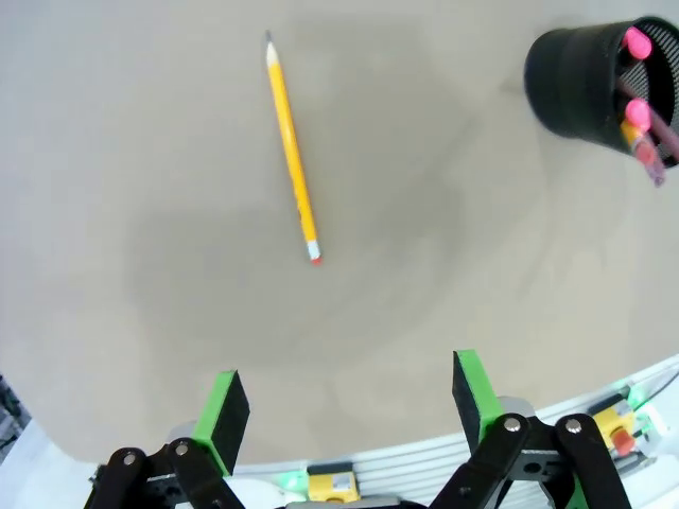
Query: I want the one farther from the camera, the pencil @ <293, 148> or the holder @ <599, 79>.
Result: The pencil
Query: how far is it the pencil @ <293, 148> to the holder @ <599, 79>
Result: 18.6 centimetres
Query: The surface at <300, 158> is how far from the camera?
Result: 24.8 centimetres
